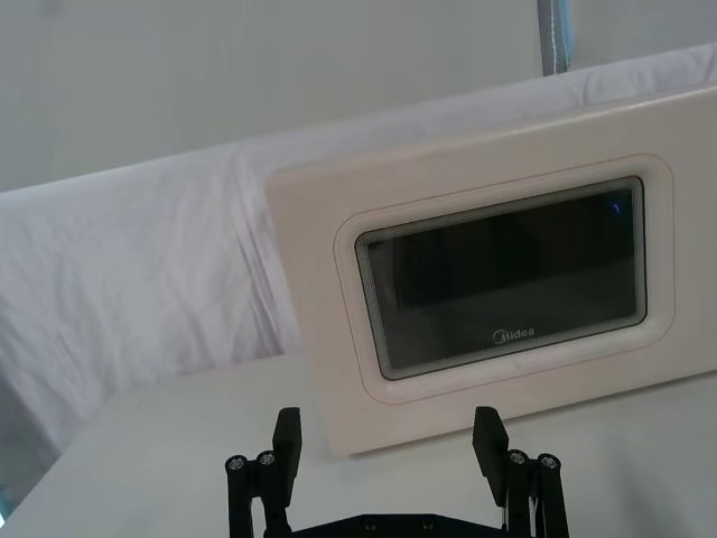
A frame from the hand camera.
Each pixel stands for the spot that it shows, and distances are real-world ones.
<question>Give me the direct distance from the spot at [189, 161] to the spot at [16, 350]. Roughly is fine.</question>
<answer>Roughly 39 cm</answer>
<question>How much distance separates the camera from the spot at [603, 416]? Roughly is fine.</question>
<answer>Roughly 37 cm</answer>
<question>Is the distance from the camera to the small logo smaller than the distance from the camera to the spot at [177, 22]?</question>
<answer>Yes</answer>
